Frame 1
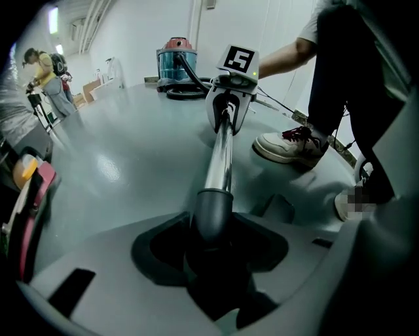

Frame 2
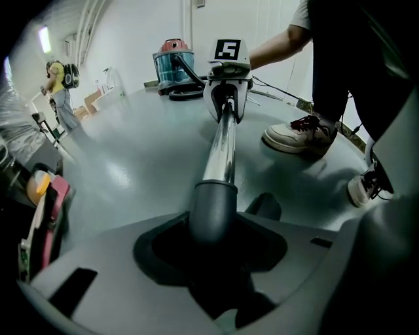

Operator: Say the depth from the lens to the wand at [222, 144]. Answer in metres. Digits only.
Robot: 0.120
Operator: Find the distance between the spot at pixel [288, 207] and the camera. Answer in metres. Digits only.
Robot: 0.155
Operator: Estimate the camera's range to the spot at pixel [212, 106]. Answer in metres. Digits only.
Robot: 0.206
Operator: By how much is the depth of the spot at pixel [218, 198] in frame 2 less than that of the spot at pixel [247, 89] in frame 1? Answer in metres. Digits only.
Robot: 0.096
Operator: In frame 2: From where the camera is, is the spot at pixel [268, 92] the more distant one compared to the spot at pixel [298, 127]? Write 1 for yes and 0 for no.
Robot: 1
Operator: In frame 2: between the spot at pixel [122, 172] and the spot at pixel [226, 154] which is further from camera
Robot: spot at pixel [122, 172]
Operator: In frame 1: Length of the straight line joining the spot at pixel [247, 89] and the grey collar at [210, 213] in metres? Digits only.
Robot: 0.246
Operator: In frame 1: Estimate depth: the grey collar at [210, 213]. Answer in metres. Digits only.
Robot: 0.086
